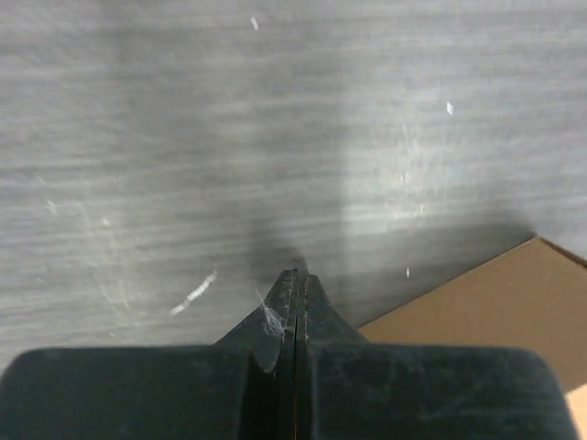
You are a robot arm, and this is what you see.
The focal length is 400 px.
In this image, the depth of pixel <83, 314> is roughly fifteen centimetres.
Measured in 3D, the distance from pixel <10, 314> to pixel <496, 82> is nineteen centimetres.
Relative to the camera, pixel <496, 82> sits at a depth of thirteen centimetres.
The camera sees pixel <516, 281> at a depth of fourteen centimetres.
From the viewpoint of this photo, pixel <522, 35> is thirteen centimetres away.
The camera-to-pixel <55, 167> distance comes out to thirteen centimetres.
